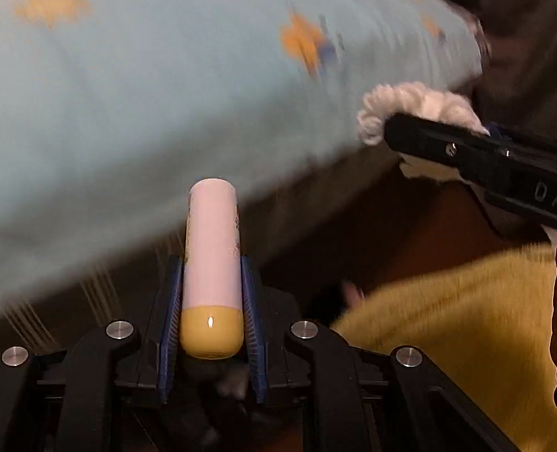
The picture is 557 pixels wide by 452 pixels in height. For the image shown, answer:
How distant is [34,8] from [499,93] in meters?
1.174

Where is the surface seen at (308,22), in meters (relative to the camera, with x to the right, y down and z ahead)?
(0.029, -0.152, 0.229)

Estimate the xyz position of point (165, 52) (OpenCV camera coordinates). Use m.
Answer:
(-0.059, -0.094, 0.164)

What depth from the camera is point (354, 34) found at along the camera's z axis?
246 millimetres

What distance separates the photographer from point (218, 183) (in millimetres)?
130

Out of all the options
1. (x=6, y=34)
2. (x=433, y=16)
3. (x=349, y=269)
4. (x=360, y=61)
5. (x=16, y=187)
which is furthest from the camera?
(x=349, y=269)

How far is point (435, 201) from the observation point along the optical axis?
0.991 m

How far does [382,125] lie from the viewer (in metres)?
0.156

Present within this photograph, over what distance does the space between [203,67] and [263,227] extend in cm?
11.1

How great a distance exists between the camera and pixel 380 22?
289mm

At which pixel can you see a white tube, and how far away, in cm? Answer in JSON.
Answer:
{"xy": [213, 260], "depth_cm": 10.7}

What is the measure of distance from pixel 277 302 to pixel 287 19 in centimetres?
21.0

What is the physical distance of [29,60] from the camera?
0.420 feet

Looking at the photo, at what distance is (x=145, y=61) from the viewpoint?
0.509 feet

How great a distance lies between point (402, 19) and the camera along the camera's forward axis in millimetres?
332

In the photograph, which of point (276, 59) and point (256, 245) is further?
point (256, 245)

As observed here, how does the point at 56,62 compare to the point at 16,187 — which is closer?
the point at 16,187

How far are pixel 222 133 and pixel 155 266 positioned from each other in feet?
0.253
